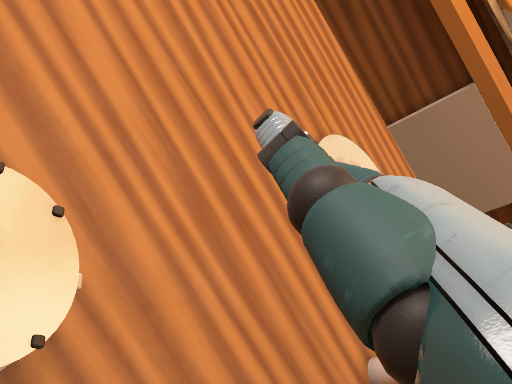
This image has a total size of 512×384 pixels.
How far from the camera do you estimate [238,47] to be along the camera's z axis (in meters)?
0.812

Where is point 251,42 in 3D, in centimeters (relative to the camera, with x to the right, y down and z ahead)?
(-0.8, -26.7, 85.3)

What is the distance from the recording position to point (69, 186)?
0.464m

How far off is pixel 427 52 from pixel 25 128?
1.367m

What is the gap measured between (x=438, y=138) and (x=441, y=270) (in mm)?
1588

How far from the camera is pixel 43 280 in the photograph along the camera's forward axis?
0.310 meters

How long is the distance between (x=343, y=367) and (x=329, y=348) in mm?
37

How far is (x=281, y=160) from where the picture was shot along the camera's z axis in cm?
12.4

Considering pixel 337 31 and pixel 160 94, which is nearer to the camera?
pixel 160 94

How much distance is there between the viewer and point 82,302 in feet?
1.407

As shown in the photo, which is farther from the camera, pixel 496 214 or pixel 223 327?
pixel 496 214

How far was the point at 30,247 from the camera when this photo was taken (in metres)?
0.312

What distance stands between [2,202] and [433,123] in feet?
4.761

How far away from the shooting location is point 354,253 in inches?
3.43

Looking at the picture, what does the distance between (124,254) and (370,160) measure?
659 mm

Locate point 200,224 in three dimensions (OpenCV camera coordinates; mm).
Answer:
(-67, 39, 579)

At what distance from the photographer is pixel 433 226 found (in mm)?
88

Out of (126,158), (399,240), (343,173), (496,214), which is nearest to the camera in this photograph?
(399,240)

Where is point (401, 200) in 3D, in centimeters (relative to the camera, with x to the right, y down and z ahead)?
(2.9, 0.2, 9.6)

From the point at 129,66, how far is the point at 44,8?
11.1 cm

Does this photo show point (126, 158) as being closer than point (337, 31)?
Yes

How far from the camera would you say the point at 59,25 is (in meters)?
0.533

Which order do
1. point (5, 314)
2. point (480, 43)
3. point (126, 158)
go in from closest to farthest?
point (5, 314) → point (126, 158) → point (480, 43)
